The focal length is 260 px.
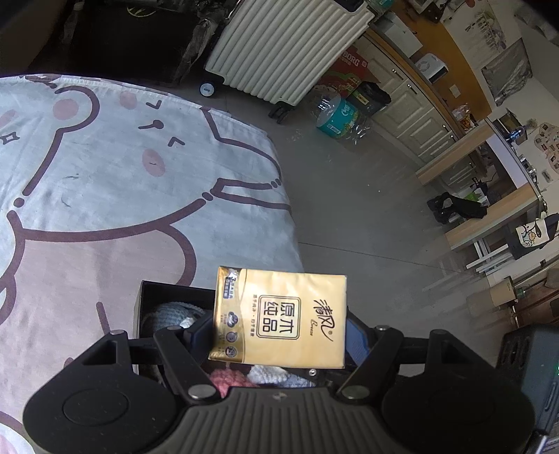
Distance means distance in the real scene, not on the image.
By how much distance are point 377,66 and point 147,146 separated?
1.40 m

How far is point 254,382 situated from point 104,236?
0.19m

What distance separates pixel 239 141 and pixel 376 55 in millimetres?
1226

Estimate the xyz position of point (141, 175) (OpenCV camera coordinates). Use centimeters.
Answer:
(-16.0, -9.3, 26.6)

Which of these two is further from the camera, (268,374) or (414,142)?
(414,142)

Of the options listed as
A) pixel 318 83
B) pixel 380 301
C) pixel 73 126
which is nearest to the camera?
pixel 73 126

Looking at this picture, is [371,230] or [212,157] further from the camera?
[371,230]

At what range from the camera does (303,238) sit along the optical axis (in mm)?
649

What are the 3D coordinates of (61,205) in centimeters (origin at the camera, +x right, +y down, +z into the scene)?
(-22.1, -5.0, 19.3)

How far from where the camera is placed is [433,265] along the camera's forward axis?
1.12 m

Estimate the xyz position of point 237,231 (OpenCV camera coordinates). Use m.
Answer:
(-0.049, -0.027, 0.309)

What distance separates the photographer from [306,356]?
122 mm

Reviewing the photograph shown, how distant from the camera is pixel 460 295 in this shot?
1.24 metres

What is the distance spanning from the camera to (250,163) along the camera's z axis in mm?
382

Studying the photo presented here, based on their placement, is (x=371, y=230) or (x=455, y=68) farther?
(x=455, y=68)

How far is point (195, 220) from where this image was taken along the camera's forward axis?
28.2cm

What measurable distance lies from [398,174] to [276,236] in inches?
53.21

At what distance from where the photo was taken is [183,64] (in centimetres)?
55.8

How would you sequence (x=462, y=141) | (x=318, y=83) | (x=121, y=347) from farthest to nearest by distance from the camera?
1. (x=462, y=141)
2. (x=318, y=83)
3. (x=121, y=347)

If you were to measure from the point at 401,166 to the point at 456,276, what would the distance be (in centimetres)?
80.2

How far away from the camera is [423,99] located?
128.3 cm

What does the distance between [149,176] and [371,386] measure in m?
0.30

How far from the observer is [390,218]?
1015mm
